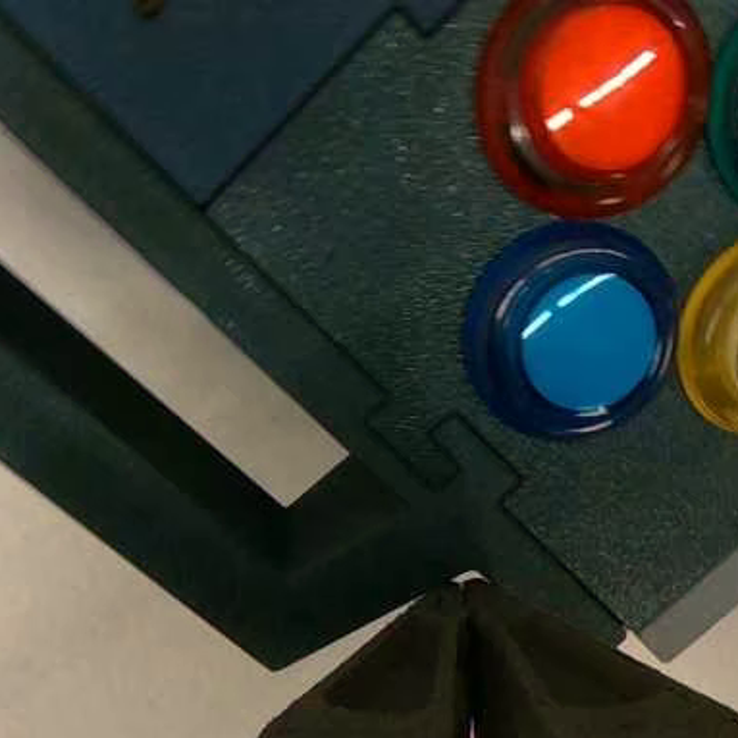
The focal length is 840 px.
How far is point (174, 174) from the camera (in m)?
0.105
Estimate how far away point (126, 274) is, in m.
0.198
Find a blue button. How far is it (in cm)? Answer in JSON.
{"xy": [588, 336], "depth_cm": 11.4}
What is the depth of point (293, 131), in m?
0.105
